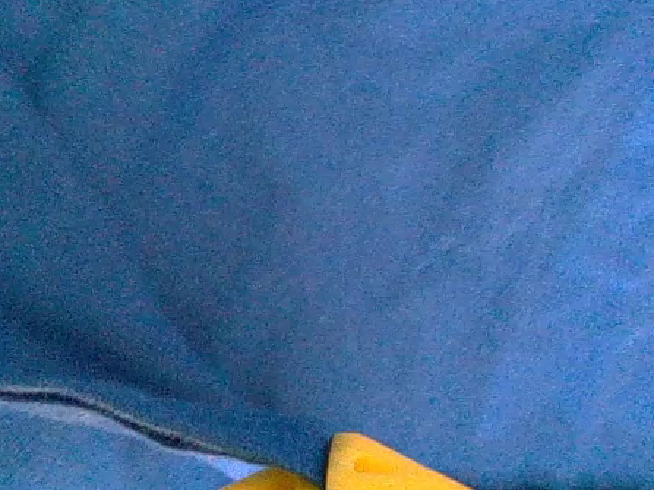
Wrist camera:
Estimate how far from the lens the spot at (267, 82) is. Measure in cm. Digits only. 12.8
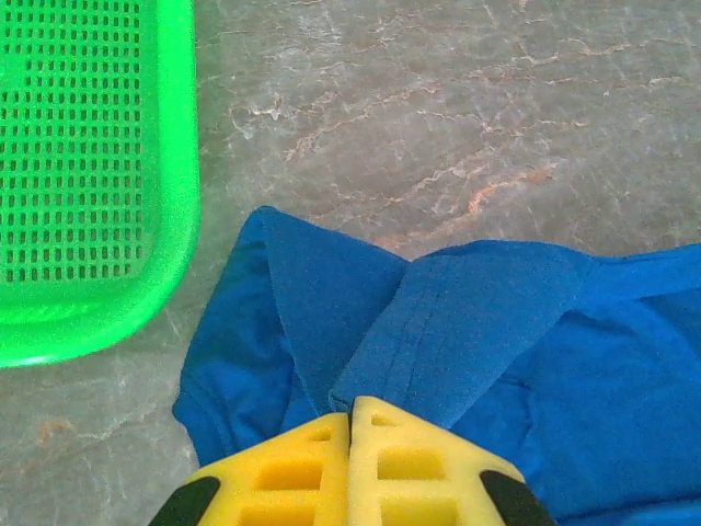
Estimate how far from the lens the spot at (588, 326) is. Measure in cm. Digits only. 32.0
